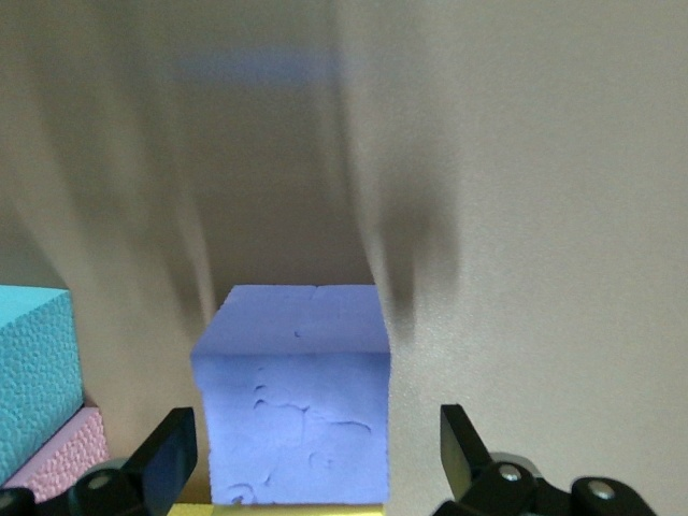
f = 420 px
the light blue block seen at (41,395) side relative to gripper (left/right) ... Left.
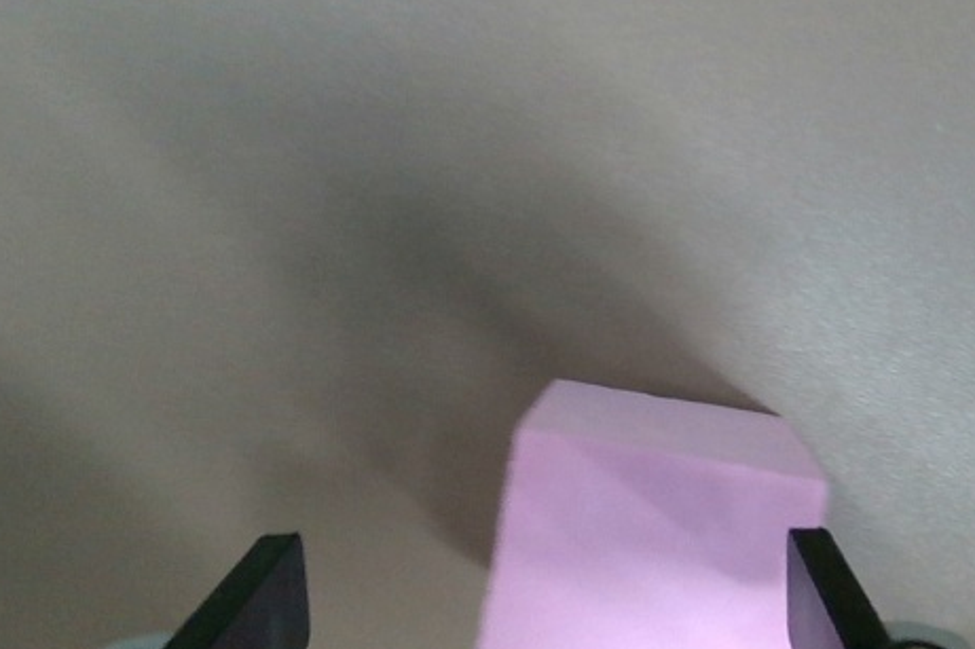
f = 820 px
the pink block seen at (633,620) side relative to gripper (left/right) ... Right.
